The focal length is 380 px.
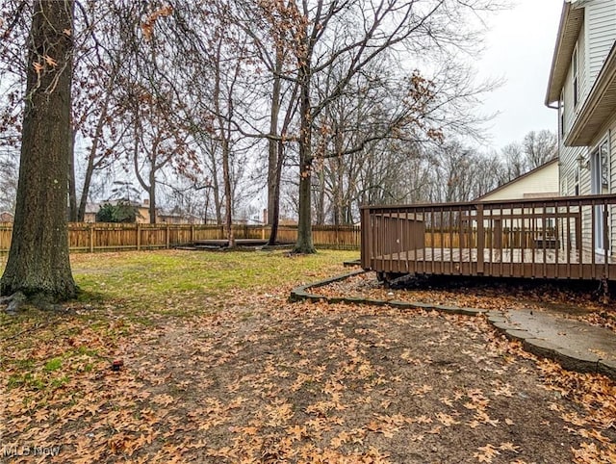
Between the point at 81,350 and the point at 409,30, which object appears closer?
the point at 81,350

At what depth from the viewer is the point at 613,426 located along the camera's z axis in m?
2.30

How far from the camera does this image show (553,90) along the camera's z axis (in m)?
11.8

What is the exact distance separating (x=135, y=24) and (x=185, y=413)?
4.68 meters

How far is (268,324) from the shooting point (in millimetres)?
4746

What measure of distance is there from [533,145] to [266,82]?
33702mm

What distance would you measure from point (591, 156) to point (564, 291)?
3965mm

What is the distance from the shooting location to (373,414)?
8.34ft

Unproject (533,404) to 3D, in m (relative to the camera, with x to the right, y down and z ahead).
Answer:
(1.55, 1.19, 2.58)

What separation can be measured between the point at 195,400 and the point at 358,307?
292cm

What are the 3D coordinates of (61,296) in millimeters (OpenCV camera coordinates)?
(-3375, 888, 5141)

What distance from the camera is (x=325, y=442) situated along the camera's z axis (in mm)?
2258

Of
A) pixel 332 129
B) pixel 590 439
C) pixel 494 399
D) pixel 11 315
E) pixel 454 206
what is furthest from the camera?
pixel 332 129

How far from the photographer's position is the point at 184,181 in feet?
67.3

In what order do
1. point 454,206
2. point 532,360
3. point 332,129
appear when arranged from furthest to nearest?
point 332,129 → point 454,206 → point 532,360

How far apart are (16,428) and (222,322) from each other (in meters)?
2.63

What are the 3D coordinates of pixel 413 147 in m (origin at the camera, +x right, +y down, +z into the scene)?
(3.81, -3.04, 13.58)

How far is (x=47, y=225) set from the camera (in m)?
5.03

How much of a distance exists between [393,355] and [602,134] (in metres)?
6.45

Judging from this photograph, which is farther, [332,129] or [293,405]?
[332,129]

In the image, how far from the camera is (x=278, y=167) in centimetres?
1653

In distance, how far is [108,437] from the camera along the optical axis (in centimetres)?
238
